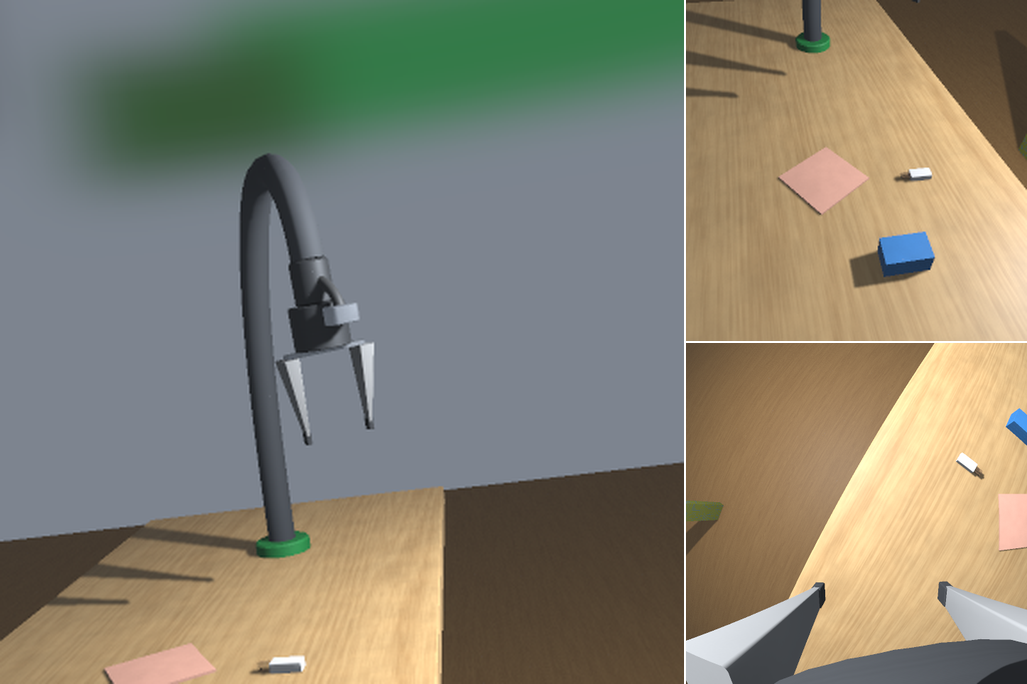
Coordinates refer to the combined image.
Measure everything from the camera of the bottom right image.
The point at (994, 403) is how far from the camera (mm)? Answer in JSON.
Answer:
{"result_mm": 337}
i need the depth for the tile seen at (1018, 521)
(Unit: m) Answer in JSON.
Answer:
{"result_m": 0.332}
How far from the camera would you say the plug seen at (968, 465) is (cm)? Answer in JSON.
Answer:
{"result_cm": 33.5}
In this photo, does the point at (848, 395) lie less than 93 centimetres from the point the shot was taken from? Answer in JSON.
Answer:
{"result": false}
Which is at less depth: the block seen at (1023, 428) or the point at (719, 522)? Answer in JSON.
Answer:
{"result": "block seen at (1023, 428)"}
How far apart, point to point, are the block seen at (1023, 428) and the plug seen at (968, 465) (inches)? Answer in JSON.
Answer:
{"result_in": 5.9}
